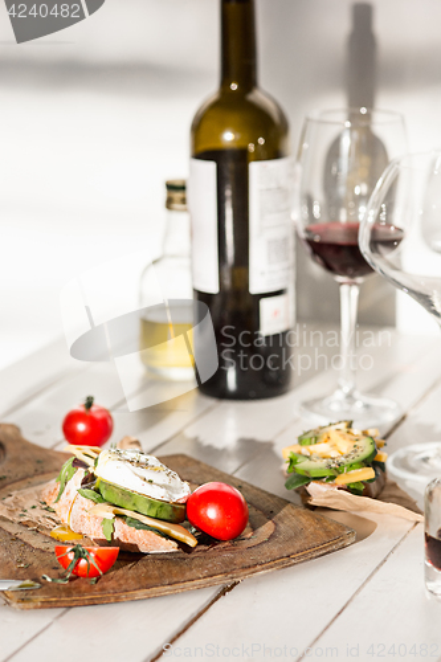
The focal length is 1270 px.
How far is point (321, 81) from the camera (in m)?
1.20
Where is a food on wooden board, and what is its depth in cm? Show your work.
Pixel: (125, 498)
Edges: (57, 478), (196, 540)
Size in pixels = √((196 - 57)² + (540 - 478)²) = 152 px
True size ≈ 9.2 cm
Distance = focal length × true size / size in pixels = 1270 × 9.2 / 152 = 76.9 cm
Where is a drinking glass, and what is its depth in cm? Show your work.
Pixel: (335, 232)
Edges: (343, 110), (346, 417)
Size in pixels = √((346 - 343)² + (417 - 110)²) = 307 px
True size ≈ 23.7 cm
Distance = focal length × true size / size in pixels = 1270 × 23.7 / 307 = 98.0 cm
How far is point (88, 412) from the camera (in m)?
0.94
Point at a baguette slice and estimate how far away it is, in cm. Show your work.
Pixel: (93, 523)
Edges: (43, 490), (174, 551)
Size in pixels = √((174 - 43)² + (551 - 490)²) = 145 px
True size ≈ 8.7 cm
Distance = focal length × true size / size in pixels = 1270 × 8.7 / 145 = 76.2 cm
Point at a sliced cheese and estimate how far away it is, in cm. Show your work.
Pixel: (146, 520)
Edges: (94, 506), (195, 538)
Size in pixels = √((195 - 94)² + (538 - 506)²) = 106 px
True size ≈ 6.3 cm
Distance = focal length × true size / size in pixels = 1270 × 6.3 / 106 = 75.5 cm
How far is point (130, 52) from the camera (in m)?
1.25
